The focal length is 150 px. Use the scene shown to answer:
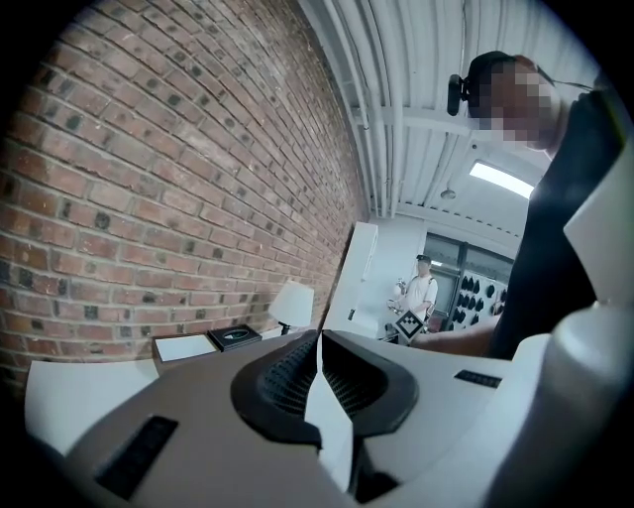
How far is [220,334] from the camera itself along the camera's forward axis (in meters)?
0.490

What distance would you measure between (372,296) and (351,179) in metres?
1.952

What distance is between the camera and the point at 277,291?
86.2 cm

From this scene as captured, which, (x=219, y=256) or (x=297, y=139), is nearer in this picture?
(x=219, y=256)

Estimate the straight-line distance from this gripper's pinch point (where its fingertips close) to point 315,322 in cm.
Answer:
168.6

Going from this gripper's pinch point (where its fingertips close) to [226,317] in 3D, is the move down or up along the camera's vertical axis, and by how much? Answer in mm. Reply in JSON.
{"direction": "down", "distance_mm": 227}

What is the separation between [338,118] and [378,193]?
1.513 meters

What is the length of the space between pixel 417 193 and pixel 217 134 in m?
3.020

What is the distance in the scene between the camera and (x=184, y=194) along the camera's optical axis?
332 millimetres

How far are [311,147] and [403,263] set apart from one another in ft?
8.164

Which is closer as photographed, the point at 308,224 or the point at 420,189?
the point at 308,224

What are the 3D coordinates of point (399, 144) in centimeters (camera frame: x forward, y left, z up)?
(115.0, -81.0, 106.8)

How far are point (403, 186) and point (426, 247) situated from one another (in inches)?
57.24

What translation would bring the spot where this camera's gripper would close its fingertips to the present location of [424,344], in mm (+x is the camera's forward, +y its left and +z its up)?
(175, -257, -171)

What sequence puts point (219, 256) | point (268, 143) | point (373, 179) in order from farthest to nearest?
point (373, 179) → point (268, 143) → point (219, 256)

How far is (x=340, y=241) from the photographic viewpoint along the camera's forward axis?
1.661 meters

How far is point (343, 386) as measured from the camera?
0.077m

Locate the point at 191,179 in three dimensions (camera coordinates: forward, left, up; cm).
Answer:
(33.4, 36.7, 22.0)

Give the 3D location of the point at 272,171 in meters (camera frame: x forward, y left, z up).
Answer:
(0.600, 0.195, 0.368)

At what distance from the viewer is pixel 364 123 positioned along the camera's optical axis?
1071 millimetres

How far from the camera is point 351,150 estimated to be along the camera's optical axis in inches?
51.90

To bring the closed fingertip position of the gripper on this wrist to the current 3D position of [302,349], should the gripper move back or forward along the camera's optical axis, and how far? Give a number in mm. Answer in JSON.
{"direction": "back", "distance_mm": 23}

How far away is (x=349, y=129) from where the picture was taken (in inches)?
45.76

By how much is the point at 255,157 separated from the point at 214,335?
0.714m

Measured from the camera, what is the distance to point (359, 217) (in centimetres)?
220.6

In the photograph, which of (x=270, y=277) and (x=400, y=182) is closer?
(x=270, y=277)

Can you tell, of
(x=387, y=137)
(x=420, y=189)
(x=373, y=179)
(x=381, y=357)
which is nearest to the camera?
(x=381, y=357)
